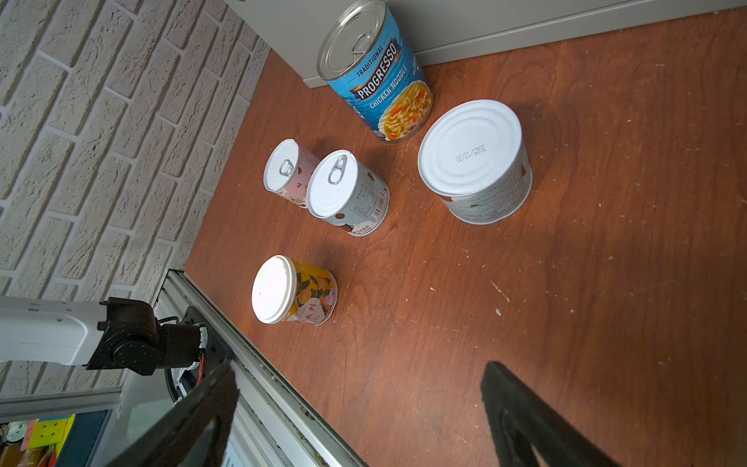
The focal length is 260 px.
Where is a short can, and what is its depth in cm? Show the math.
Location: (473, 162)
Edge pixels: (460, 105), (487, 224)
Size in the image = sqrt((487 - 460)^2 + (224 - 105)^2) = 122 px
Real size: about 9.6 cm
Distance = focal length * real size / size in the image = 260 * 9.6 / 122 = 20.5 cm
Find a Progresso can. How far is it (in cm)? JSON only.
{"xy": [376, 68], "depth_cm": 24.2}
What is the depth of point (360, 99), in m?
0.27
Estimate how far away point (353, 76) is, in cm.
24.3
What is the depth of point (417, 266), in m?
0.26
